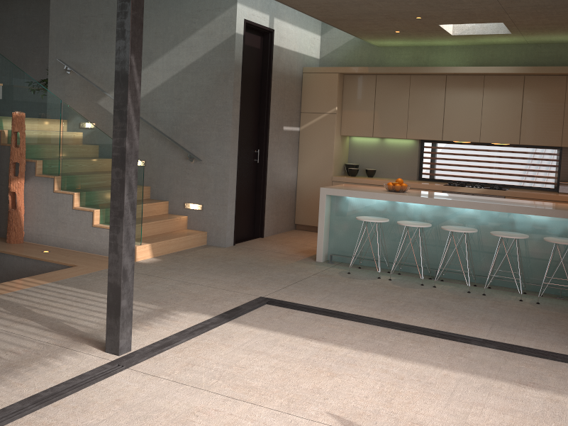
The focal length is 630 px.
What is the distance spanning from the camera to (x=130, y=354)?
167 inches

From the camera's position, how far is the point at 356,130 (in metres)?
9.62

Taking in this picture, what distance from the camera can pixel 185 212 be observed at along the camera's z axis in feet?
27.7

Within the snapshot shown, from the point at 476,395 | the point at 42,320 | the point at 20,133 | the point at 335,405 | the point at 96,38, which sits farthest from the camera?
the point at 96,38

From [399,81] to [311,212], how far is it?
2.41 meters

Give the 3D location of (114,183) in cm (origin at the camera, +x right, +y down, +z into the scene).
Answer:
(-111, -20, 410)

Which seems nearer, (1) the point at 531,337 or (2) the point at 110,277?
(2) the point at 110,277

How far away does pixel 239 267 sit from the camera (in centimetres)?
707

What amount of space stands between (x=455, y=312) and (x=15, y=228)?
17.2 feet

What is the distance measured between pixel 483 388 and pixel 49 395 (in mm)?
2630

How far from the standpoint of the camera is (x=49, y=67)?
934 cm

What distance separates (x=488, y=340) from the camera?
16.4 feet

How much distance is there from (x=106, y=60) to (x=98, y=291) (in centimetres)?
432

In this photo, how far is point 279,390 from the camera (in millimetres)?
3854

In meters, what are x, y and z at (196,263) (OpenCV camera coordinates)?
(-1.00, 0.57, 7.16)

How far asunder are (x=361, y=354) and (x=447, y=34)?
5.27 metres

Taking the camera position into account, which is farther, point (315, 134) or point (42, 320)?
point (315, 134)

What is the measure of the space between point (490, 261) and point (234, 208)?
10.7 ft

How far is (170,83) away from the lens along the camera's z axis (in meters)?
8.36

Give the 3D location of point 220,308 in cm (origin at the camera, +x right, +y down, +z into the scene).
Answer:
(-54, 82, 543)

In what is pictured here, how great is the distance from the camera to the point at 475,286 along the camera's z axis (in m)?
6.79

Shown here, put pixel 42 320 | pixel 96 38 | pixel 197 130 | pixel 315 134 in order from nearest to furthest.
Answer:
1. pixel 42 320
2. pixel 197 130
3. pixel 96 38
4. pixel 315 134

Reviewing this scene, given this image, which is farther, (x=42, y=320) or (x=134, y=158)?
(x=42, y=320)
